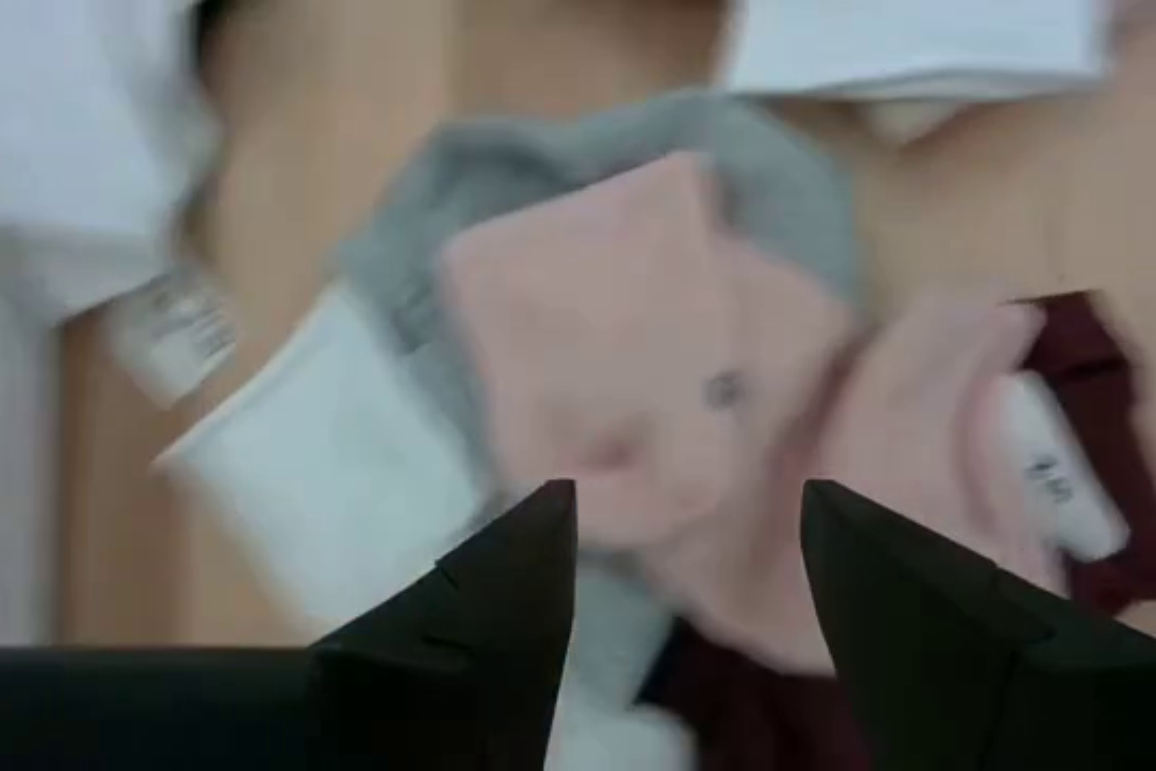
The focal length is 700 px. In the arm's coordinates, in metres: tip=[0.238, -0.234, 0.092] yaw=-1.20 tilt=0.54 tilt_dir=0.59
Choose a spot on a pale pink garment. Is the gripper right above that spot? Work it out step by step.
Pale pink garment: at (656, 341)
Spot straight below the gripper: (690, 513)
Offset right in the image ≈ -0.008 m
Offset up in the image ≈ 0.038 m
Image right, in the arm's axes = (cos(yaw), sin(yaw)) = (cos(-1.20), sin(-1.20)) = (0.362, -0.932)
Image up, in the arm's axes = (-sin(yaw), cos(yaw)) = (0.932, 0.362)
Move = offset right · image right + offset up · image up = -0.008 · (0.362, -0.932) + 0.038 · (0.932, 0.362) = (0.033, 0.021) m
Goal = tip + move = (0.238, -0.234) + (0.033, 0.021) = (0.271, -0.213) m
Distance to move = √(0.033² + 0.021²) = 0.039 m
Lined up (within 0.02 m)? 0.039 ≥ 0.02, so no
